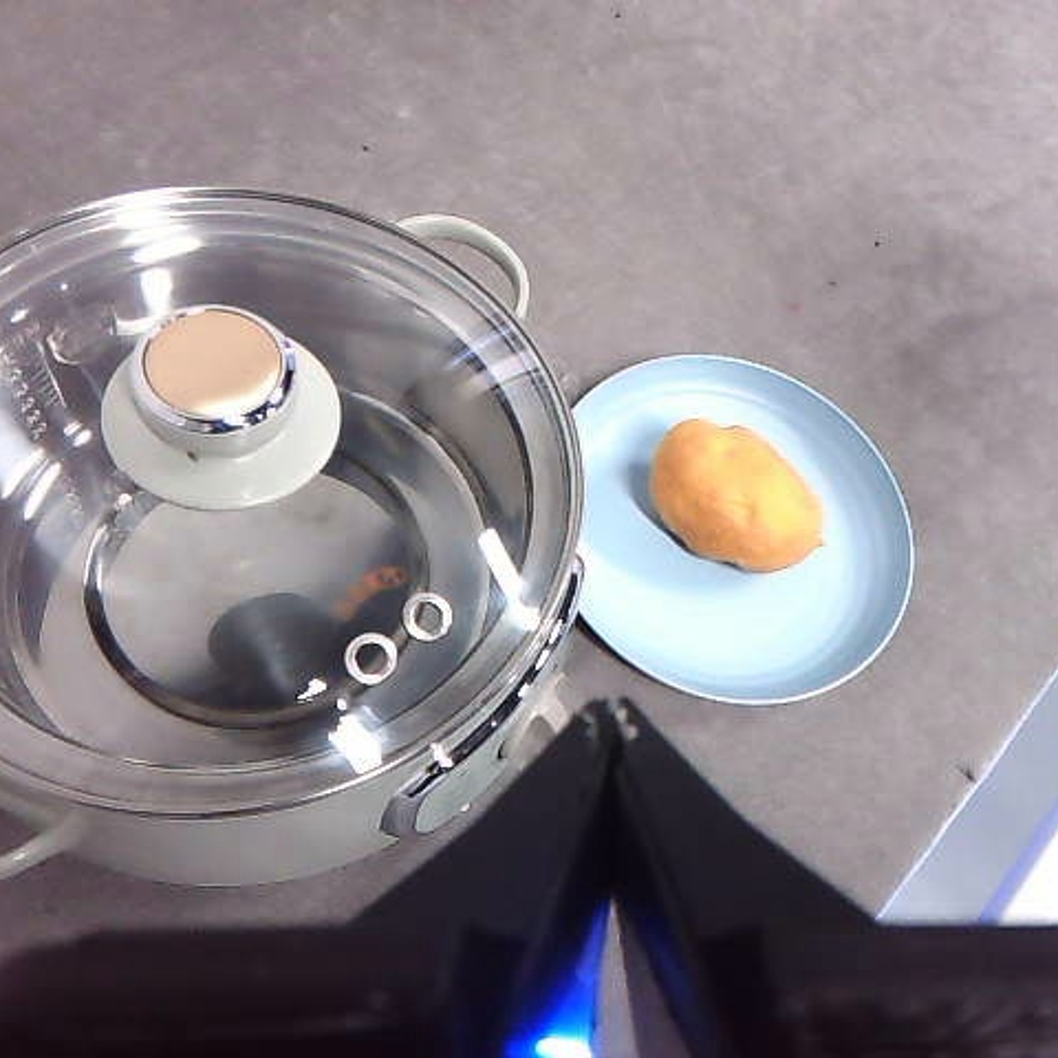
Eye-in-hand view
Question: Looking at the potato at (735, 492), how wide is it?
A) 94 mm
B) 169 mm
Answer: A) 94 mm

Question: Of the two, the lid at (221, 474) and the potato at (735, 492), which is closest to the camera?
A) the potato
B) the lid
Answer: B) the lid

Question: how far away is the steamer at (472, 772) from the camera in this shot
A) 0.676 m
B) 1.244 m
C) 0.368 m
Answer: C) 0.368 m

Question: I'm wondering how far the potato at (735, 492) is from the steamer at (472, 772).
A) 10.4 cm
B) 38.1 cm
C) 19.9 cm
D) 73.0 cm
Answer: C) 19.9 cm

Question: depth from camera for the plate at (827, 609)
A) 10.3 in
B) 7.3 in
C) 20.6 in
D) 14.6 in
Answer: C) 20.6 in

